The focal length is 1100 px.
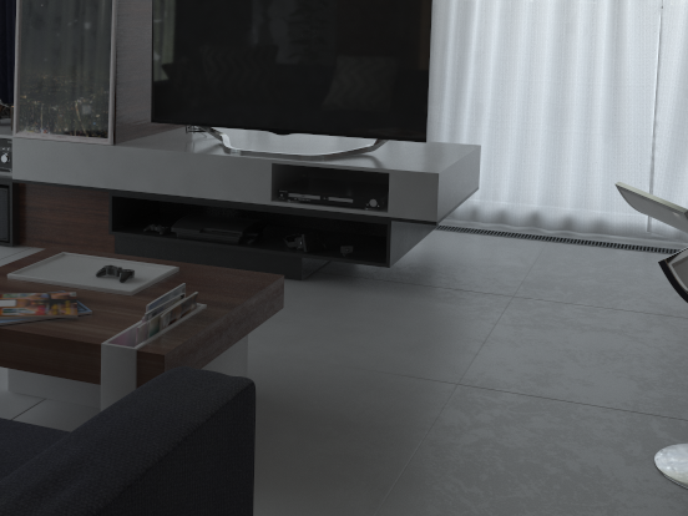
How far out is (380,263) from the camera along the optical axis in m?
4.37

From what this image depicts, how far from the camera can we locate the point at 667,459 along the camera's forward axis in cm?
300

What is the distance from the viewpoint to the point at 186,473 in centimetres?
173

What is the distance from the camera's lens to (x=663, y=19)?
17.4 feet

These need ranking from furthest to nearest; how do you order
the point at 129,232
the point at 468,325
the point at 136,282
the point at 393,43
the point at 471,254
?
1. the point at 471,254
2. the point at 129,232
3. the point at 393,43
4. the point at 468,325
5. the point at 136,282

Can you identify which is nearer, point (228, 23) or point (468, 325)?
point (468, 325)

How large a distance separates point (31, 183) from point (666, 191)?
3012 mm

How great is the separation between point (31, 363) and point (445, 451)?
1091mm

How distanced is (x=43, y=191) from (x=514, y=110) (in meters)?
2.39

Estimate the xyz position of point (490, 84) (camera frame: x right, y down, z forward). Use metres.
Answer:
(0.74, -0.89, 5.66)

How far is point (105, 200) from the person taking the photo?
4748 millimetres

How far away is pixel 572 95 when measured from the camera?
5536 mm

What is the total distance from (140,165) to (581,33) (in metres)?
2.32

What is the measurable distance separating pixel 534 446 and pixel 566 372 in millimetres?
642

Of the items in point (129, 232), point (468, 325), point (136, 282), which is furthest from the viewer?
point (129, 232)

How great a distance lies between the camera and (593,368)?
3.69 meters

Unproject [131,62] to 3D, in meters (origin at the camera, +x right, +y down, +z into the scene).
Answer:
(-0.93, -0.85, 4.72)

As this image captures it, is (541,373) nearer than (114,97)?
Yes

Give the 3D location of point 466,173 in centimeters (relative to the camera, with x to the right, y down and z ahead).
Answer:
(52, -36, 477)

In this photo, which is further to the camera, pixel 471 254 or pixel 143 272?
pixel 471 254

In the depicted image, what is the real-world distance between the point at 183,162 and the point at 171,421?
2882 mm

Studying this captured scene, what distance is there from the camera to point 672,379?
143 inches

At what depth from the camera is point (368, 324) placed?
402 cm
